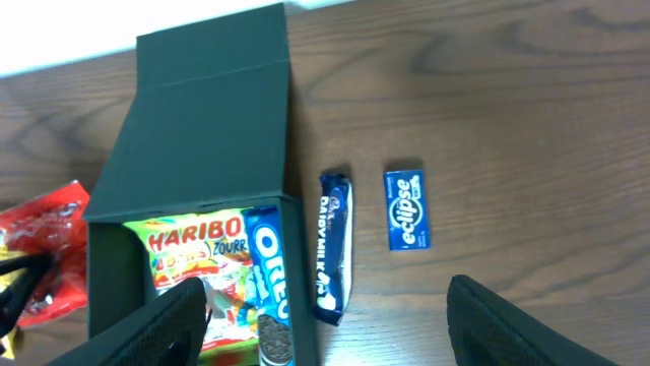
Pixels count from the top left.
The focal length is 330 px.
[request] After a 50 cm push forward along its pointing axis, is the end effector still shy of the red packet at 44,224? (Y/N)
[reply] N
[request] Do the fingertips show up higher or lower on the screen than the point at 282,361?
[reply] In the image, the fingertips appear higher than the point at 282,361.
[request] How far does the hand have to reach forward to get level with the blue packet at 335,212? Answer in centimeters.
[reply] Still 21.6 cm.
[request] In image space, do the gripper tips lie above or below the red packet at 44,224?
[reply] In the image, the gripper tips are below the red packet at 44,224.
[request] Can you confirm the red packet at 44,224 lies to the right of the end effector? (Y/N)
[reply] N
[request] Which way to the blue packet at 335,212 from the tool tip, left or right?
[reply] Right for the blue packet at 335,212.
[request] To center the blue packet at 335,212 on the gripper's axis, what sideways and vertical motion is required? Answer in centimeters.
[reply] Go 1.2 cm to the right and 9.5 cm down.
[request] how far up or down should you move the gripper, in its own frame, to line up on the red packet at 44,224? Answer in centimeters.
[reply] The TCP, moving up or down in the tool frame to center on the red packet at 44,224, needs to go 12.6 cm down.
